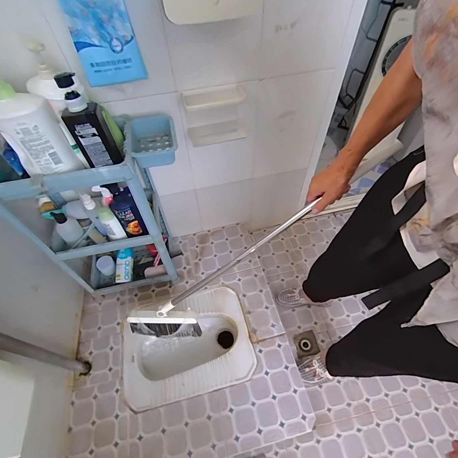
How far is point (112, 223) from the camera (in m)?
0.797
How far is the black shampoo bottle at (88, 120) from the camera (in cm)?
56.9
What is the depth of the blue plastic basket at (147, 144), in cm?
71.3
